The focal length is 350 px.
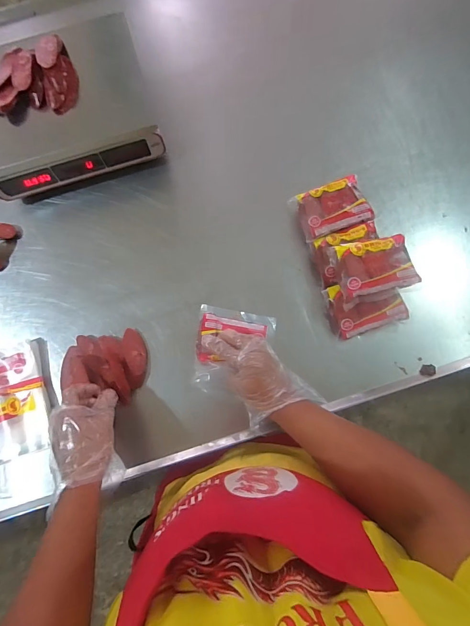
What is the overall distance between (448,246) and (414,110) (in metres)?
0.314

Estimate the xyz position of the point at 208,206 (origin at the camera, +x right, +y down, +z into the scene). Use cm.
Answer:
(-5.5, -22.1, 72.1)

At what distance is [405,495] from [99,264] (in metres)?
0.652

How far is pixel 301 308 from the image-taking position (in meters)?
0.673

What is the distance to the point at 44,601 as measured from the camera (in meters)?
0.387

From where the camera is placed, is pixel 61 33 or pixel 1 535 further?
pixel 1 535

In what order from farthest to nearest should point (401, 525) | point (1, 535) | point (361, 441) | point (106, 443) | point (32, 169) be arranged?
point (1, 535) > point (32, 169) > point (106, 443) > point (361, 441) > point (401, 525)

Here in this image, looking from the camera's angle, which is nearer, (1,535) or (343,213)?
(343,213)

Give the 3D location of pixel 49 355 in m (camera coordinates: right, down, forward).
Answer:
(-0.358, 0.083, 0.670)

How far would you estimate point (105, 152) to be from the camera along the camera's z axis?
0.677 meters

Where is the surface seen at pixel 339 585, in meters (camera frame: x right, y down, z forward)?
(0.079, 0.207, 0.264)

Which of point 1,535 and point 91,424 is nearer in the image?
point 91,424

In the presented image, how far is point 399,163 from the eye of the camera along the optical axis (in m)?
0.716

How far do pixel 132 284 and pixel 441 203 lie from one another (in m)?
0.656

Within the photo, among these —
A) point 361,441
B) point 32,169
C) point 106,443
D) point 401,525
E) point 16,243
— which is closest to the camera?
point 401,525

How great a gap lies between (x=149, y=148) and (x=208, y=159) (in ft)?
0.413

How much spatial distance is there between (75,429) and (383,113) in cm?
84.6

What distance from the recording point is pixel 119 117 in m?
0.745

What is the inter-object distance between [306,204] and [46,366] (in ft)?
1.944

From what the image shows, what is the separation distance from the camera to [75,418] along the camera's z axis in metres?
0.538

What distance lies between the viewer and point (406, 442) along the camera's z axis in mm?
1389

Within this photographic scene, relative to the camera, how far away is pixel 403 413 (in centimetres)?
140.6

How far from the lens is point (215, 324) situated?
2.203ft
